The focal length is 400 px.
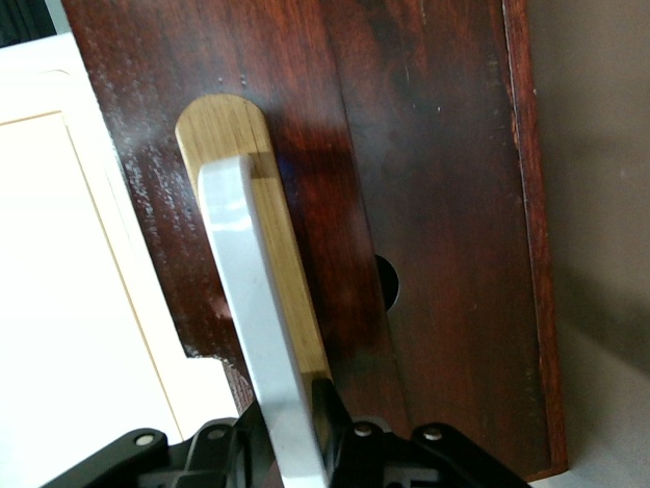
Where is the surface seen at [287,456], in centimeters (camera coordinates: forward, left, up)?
(12.7, 1.2, -6.8)

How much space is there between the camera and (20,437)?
25.7cm

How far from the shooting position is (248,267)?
0.11 m

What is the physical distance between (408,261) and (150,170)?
151 millimetres

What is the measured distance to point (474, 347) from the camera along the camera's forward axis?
25.0cm

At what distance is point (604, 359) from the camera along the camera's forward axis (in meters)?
0.21

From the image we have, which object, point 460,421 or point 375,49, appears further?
point 460,421

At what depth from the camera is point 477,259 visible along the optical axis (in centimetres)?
23.7

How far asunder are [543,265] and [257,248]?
19.8cm

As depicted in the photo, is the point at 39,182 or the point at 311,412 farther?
the point at 39,182

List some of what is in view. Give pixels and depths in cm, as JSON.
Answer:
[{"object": "pale wood strip", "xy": [292, 284], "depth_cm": 13.4}, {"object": "white bar handle", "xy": [252, 307], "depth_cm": 11.4}]

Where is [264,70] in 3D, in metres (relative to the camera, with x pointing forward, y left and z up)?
(0.130, 0.019, 0.056)

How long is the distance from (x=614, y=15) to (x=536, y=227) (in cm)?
11.1

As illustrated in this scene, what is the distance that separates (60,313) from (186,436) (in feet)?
0.36

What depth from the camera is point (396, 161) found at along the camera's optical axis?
0.732 feet

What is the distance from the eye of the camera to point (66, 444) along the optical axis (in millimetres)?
260

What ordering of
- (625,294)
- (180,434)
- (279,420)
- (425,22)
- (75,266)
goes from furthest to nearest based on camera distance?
1. (180,434)
2. (75,266)
3. (425,22)
4. (625,294)
5. (279,420)

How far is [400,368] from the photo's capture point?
0.825 ft
